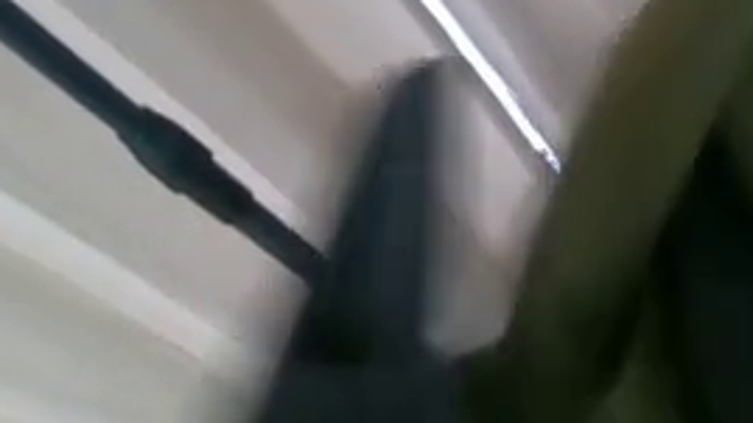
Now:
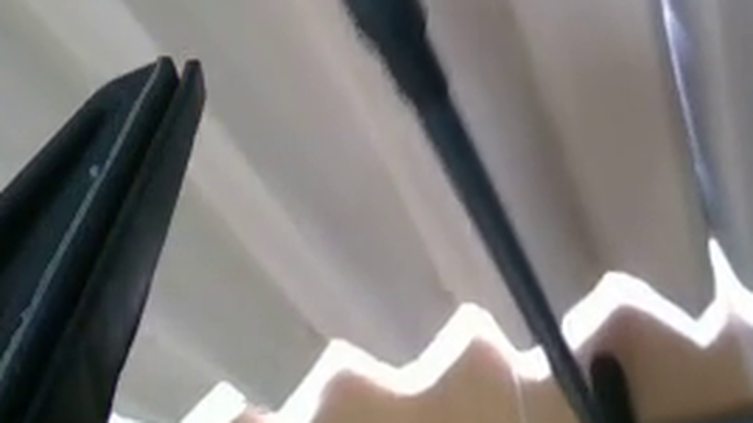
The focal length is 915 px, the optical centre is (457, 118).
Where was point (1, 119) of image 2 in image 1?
out of view
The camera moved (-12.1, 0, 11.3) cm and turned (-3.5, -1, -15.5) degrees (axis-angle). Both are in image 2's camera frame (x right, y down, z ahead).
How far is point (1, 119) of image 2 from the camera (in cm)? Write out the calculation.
In image 1: out of view, so can't triangulate
Estimated depth ≈ 74.9 cm
